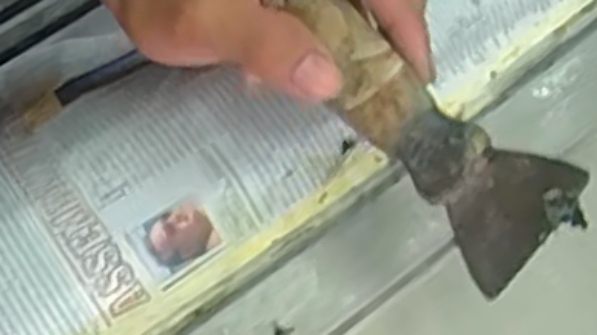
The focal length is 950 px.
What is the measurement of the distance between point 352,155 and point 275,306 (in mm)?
74

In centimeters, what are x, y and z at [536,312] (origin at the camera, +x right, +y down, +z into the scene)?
(9.5, 5.8, 39.2)

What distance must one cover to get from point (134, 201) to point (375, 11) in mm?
123

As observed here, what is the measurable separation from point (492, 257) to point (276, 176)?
0.333ft

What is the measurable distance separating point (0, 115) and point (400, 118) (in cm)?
23.4

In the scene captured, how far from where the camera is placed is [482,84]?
0.440 metres

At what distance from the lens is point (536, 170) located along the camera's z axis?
0.316 meters

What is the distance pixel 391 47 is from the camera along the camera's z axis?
34.4 cm

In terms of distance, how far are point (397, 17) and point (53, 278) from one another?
0.166 metres

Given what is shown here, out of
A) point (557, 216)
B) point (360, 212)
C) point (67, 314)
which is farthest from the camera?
point (360, 212)

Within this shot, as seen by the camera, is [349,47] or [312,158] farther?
[312,158]

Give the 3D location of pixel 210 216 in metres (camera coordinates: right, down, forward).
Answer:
(-0.036, 0.020, 0.389)

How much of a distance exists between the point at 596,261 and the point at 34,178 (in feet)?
0.767

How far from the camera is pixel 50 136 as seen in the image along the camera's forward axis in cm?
41.3

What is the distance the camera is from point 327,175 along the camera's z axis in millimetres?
402

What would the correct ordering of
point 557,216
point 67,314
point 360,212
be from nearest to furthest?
1. point 557,216
2. point 67,314
3. point 360,212

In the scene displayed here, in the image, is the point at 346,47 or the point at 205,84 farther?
the point at 205,84

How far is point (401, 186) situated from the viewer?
1.320 feet

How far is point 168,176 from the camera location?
15.27 inches

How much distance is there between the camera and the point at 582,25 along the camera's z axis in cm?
45.5

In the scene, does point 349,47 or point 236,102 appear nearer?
point 349,47

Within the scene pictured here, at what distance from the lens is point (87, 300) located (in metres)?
0.368

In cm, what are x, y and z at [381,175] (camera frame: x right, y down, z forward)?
(3.5, 0.3, 41.0)
